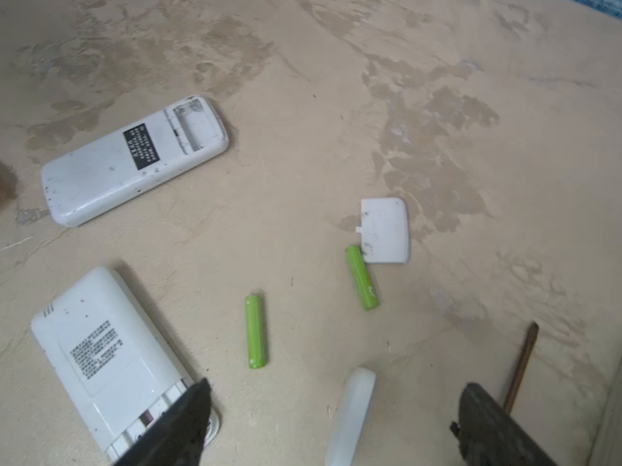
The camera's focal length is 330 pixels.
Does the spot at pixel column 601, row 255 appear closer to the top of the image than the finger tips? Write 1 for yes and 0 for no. 1
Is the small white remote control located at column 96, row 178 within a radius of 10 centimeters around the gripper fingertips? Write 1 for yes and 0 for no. 0
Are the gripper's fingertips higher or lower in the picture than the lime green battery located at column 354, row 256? lower
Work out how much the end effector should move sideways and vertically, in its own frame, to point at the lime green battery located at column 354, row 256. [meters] 0.017 meters to the right and 0.038 meters down
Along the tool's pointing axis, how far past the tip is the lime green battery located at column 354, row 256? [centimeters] 13.5 centimeters
